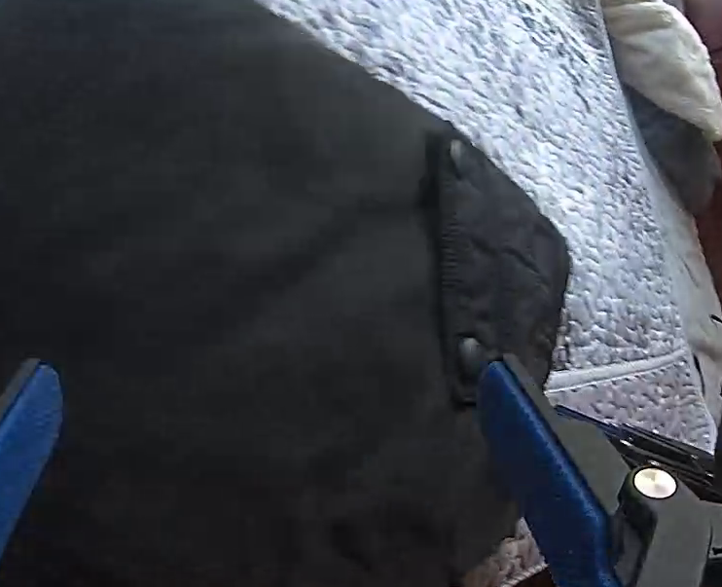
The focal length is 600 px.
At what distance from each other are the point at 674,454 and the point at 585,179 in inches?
15.73

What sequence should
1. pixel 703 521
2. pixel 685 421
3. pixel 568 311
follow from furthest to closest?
pixel 685 421 > pixel 568 311 > pixel 703 521

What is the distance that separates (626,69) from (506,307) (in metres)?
0.872

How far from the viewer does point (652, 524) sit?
0.074 m

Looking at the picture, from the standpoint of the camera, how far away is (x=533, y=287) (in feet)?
0.921

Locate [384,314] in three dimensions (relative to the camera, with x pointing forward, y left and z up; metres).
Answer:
(0.205, -0.008, -0.007)

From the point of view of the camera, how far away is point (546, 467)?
0.094 meters

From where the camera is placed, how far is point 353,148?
8.40 inches

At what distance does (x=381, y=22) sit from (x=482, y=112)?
116mm

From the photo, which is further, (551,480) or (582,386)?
(582,386)

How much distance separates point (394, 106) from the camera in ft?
0.775

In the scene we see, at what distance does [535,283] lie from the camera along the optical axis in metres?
0.283

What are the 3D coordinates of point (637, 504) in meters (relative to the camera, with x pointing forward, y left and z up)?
(0.079, -0.042, -0.033)

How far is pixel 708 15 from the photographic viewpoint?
1.132 meters

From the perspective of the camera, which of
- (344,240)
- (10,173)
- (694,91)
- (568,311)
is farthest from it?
(694,91)

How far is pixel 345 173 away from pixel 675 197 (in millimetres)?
1012

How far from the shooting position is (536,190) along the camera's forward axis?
50.5cm

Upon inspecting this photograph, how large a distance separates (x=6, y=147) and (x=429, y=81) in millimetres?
343

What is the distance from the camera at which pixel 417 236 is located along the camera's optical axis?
22.5 cm

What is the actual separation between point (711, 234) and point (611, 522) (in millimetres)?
1263

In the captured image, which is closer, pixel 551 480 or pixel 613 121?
pixel 551 480

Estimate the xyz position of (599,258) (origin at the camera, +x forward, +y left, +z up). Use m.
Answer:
(0.576, -0.244, 0.028)

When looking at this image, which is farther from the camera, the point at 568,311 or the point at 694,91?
the point at 694,91
